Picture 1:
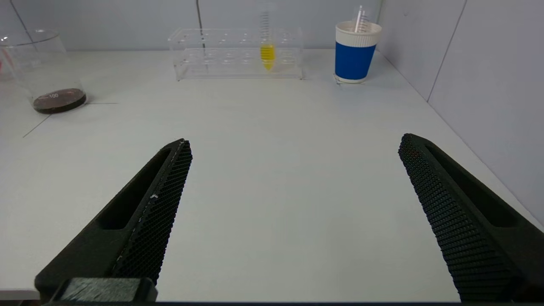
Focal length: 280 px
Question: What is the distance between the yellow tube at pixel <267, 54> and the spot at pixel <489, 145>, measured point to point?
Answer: 36.2 cm

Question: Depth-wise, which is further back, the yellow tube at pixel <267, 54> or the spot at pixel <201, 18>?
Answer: The spot at pixel <201, 18>

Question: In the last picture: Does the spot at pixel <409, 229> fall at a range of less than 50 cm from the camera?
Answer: Yes

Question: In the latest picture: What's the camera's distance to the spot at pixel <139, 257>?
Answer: 7.7 cm

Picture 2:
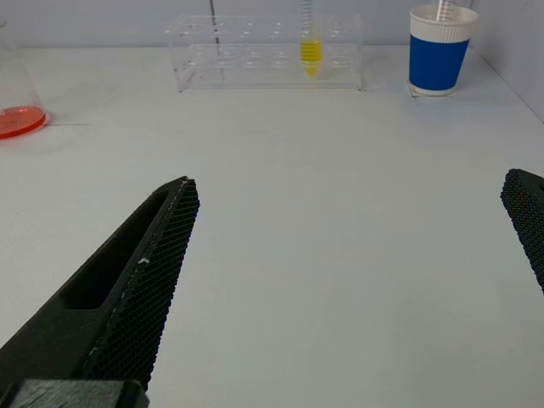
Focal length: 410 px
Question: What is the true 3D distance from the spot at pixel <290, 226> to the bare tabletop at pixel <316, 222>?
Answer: 2.0 cm

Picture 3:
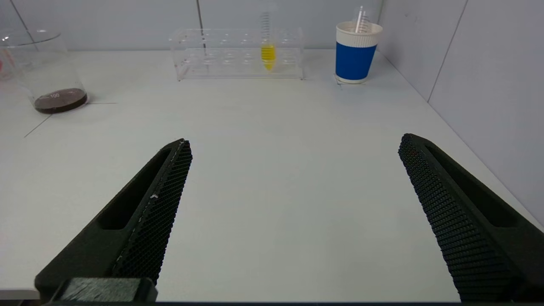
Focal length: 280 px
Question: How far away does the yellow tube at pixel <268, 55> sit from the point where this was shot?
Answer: 50.1 cm

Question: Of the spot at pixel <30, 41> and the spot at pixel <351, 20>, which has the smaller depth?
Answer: The spot at pixel <30, 41>

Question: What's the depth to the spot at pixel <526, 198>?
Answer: 27.7 cm

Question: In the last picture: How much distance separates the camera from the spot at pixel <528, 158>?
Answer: 27.5 cm

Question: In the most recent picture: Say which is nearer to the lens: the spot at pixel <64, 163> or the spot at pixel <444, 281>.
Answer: The spot at pixel <444, 281>

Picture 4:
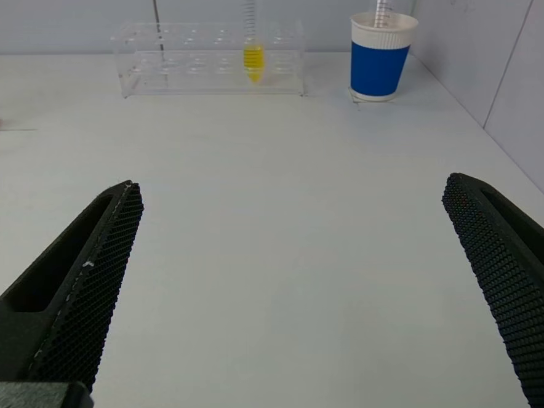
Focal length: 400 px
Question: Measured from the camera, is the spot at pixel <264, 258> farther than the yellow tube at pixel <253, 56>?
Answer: No

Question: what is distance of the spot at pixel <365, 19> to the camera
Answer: 49.3 cm

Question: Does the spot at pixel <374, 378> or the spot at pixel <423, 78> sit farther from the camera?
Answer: The spot at pixel <423, 78>

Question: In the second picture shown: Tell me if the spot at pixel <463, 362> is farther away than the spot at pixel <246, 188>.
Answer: No

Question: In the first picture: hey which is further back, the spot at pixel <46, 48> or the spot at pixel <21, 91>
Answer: The spot at pixel <21, 91>

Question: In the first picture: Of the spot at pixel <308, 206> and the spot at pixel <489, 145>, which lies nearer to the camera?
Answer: The spot at pixel <308, 206>

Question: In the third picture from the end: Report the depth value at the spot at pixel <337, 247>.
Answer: 29.6 cm

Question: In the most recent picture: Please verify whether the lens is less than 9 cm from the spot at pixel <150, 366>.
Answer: No

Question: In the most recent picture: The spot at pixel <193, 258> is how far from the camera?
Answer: 29.4 cm

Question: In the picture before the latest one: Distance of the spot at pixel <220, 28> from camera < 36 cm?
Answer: No

